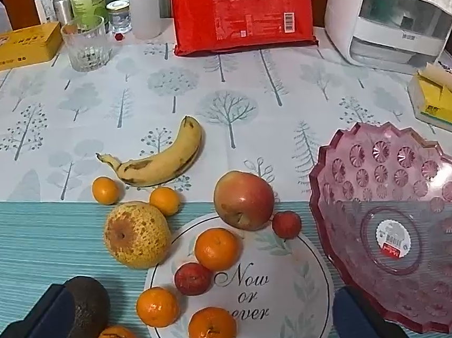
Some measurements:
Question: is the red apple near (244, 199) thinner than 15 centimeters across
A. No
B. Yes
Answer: B.

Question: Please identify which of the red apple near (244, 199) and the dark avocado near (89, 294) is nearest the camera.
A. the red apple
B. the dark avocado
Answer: B.

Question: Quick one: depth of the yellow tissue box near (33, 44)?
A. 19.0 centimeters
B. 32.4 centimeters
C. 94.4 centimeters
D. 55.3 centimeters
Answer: D.

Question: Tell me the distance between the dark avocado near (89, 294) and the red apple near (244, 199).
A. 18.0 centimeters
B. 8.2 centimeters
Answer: A.

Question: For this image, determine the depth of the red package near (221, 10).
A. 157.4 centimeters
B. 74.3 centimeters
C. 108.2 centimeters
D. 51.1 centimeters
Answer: D.

